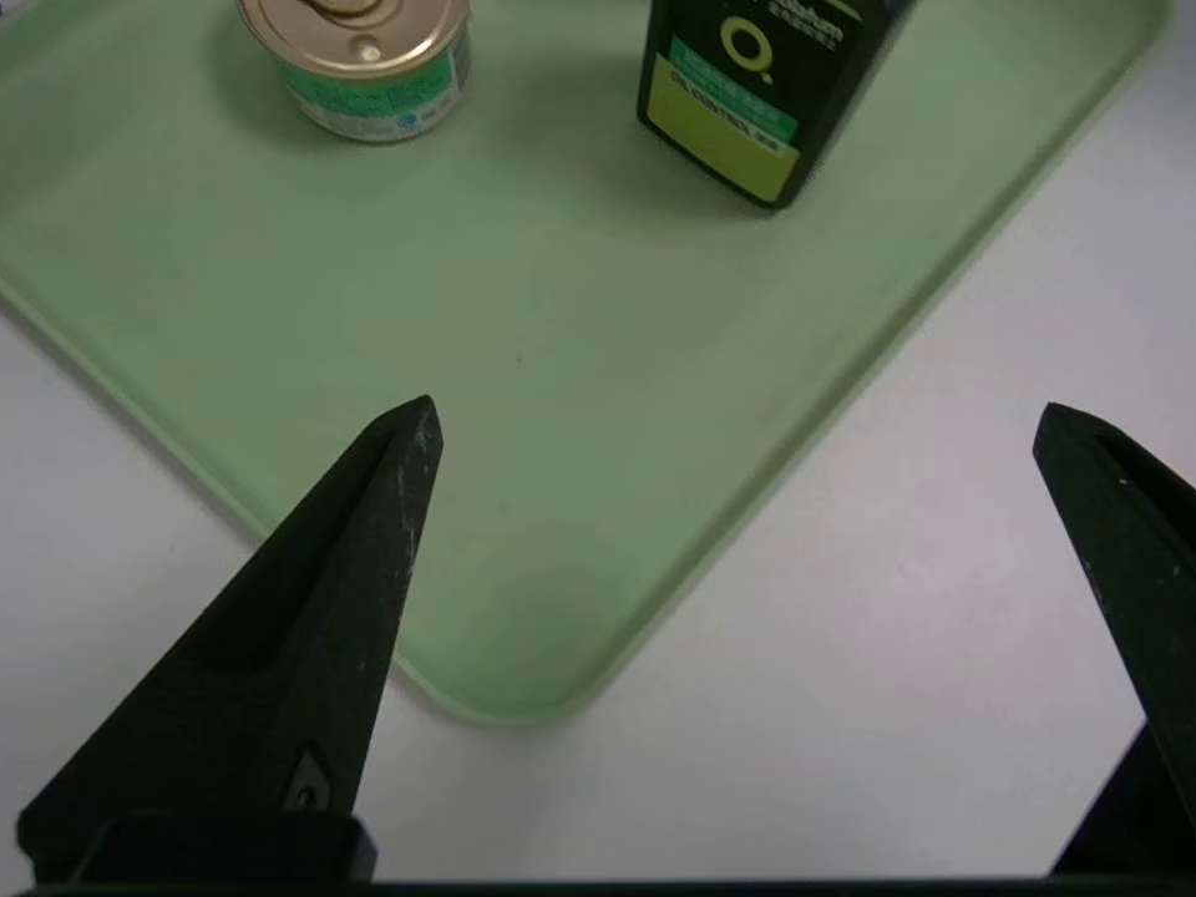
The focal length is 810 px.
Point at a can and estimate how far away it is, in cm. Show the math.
Location: (373, 54)
Opposite edges: (280, 71), (469, 71)
Apparent size = 469 - 280 = 189 px
Actual size ≈ 5.5 cm
Distance = focal length * actual size / apparent size = 810 * 5.5 / 189 = 23.6 cm
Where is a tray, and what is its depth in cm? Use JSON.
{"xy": [279, 275], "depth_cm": 24.9}
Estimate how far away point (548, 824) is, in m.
0.228
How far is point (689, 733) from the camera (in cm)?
24.0
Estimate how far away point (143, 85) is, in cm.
25.5
